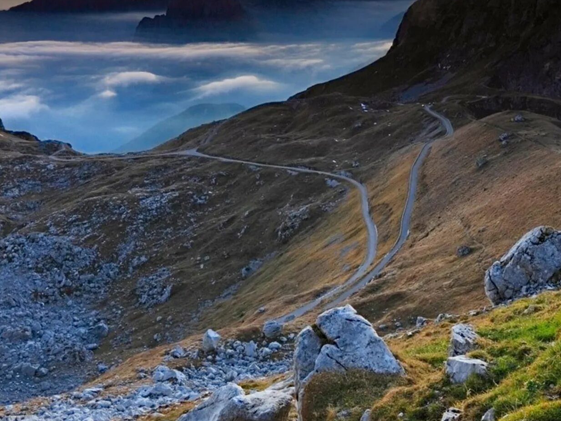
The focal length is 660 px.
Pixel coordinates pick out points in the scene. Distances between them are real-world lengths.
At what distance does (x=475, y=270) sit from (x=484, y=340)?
23.6 meters

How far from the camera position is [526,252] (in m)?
30.5

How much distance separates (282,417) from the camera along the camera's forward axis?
64.6 feet

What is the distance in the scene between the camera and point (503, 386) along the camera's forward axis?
13.5 meters

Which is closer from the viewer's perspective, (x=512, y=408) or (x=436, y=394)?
(x=512, y=408)

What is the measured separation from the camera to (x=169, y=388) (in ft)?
119

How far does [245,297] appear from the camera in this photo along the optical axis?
6576cm

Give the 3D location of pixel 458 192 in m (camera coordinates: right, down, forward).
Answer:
(18.50, -1.87, 66.95)

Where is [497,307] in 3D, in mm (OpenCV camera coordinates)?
(9370, 4145, 27952)

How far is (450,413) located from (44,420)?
27017 millimetres

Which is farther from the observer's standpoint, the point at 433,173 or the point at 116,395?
the point at 433,173

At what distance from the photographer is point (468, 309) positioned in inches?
1318

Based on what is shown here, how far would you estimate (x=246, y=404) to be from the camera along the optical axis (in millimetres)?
20766

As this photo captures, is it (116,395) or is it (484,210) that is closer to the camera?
(116,395)

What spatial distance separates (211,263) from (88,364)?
855 inches

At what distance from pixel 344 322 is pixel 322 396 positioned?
2.67 m

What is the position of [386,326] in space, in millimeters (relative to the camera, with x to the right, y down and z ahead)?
(5909, 6285, 36276)

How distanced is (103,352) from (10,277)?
26242 millimetres

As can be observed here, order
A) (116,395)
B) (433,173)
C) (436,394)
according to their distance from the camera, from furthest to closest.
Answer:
(433,173), (116,395), (436,394)

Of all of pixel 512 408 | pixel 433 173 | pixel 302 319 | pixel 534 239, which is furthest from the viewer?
pixel 433 173

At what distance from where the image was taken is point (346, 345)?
1904 cm

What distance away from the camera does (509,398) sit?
1271cm

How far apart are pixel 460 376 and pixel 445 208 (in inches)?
2021
